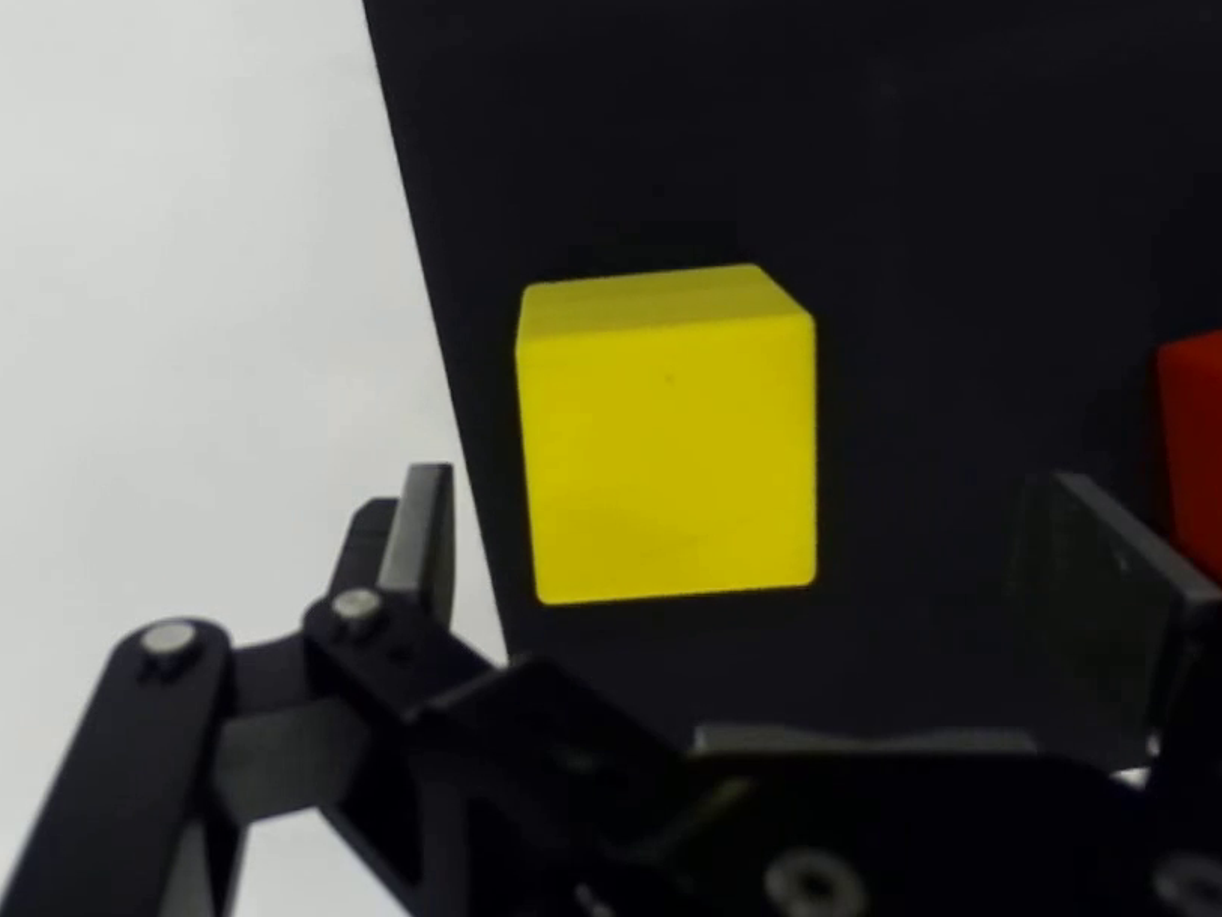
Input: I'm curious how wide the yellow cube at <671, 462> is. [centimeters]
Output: Approximately 5.1 cm
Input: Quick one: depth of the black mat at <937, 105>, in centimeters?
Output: Approximately 22.3 cm
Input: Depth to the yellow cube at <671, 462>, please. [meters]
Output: Approximately 0.190 m
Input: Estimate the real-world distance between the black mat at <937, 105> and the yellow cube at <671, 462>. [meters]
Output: Approximately 0.097 m
